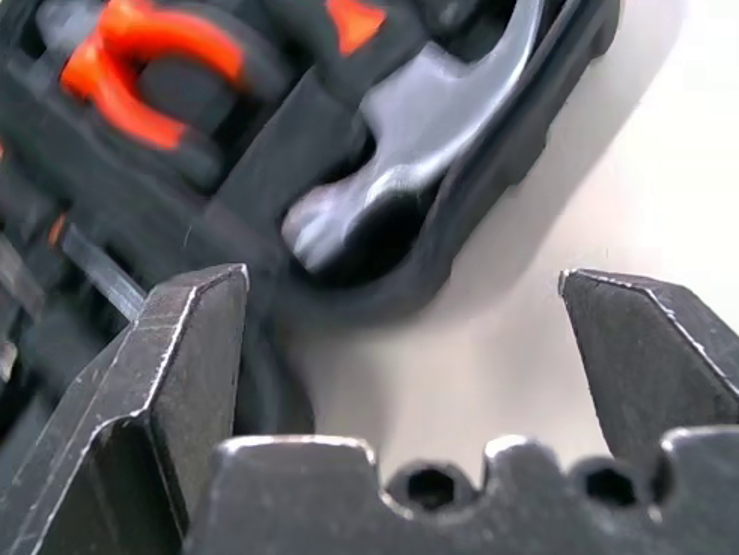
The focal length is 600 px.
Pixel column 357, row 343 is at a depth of 18.4 cm.
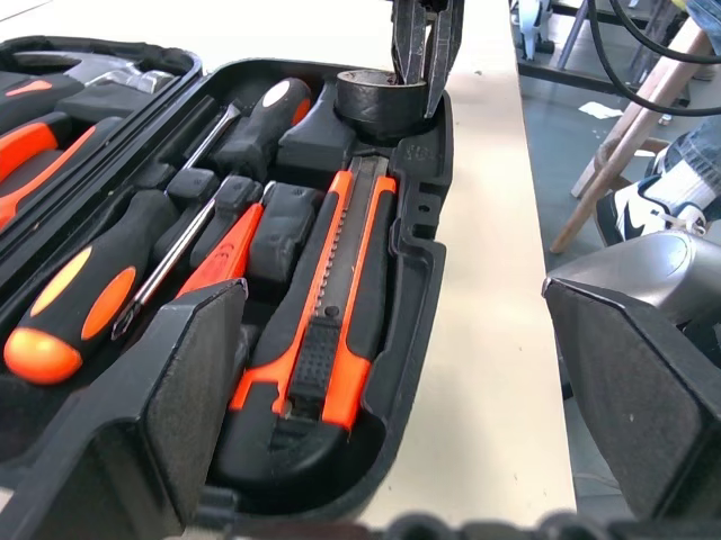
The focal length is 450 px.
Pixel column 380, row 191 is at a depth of 19.7 cm.
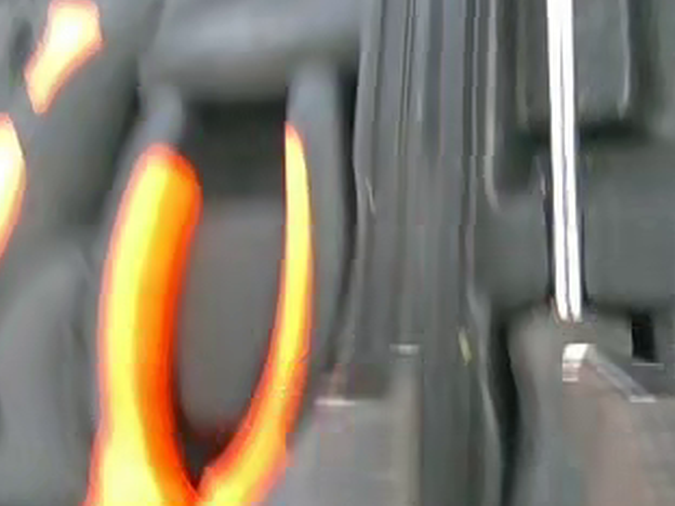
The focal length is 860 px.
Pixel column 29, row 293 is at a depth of 18.4 cm.
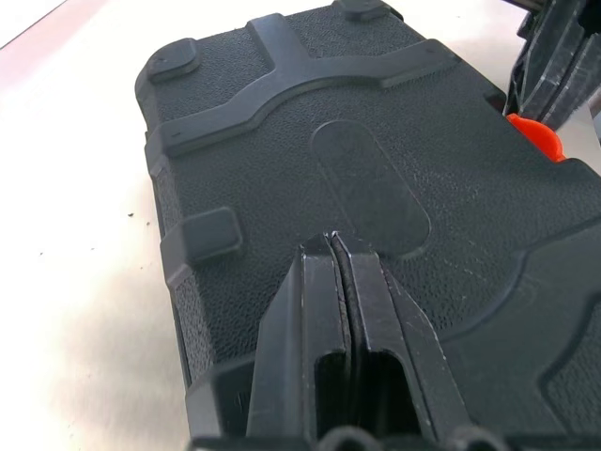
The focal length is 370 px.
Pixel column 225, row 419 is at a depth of 7.7 cm.
